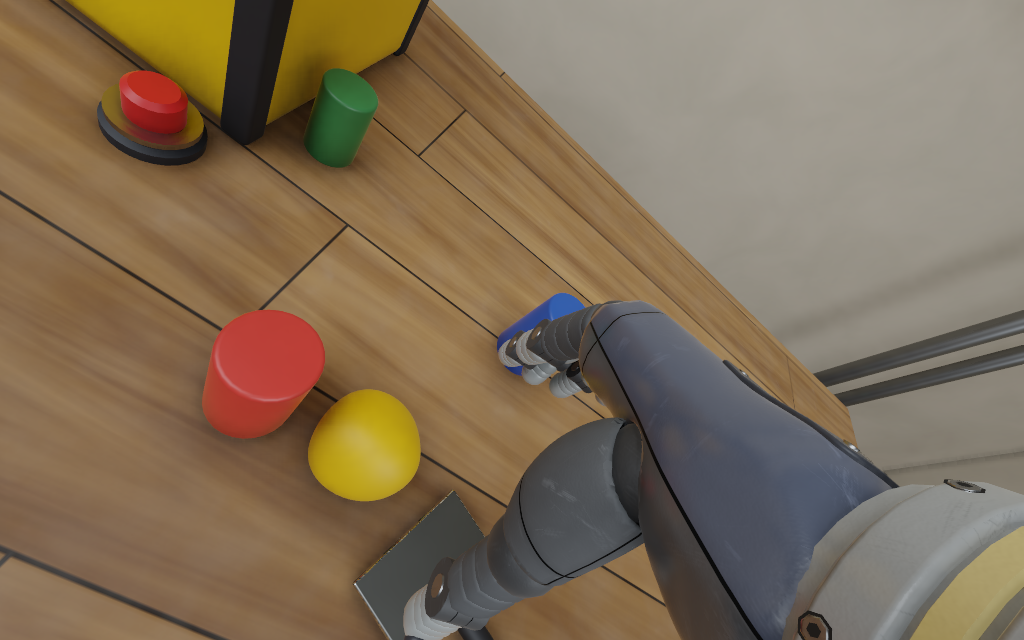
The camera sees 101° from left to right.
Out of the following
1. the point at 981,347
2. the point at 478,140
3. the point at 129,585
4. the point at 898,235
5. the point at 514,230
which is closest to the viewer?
the point at 129,585

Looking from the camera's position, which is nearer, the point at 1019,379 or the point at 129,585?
the point at 129,585

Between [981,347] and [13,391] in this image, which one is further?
[981,347]

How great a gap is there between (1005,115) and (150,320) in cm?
207.7

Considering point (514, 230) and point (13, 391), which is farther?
point (514, 230)

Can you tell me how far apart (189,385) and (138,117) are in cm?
18.7

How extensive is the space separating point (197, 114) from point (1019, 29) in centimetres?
191.5

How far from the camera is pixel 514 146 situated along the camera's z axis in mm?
596

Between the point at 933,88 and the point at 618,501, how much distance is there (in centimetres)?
187.9

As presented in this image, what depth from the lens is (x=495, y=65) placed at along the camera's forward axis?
2.173ft

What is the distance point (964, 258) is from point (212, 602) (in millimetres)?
2325

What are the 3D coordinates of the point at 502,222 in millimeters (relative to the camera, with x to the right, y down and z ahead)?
(-11, -117, 510)

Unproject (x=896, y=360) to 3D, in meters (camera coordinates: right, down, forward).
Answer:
(1.447, 0.152, 1.600)

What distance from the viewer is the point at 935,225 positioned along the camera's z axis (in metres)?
1.539

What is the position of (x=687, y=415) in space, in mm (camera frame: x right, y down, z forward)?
(35, 19, 84)

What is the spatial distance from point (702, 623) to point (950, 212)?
212.4cm

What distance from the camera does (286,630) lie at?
0.242 m

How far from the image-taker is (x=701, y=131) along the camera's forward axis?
1.561 metres

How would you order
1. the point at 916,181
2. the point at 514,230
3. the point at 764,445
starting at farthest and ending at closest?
the point at 916,181 > the point at 514,230 > the point at 764,445

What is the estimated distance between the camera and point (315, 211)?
1.205 feet

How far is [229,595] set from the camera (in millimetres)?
234

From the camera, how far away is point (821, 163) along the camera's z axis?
1513mm

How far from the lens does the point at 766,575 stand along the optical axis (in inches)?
2.40
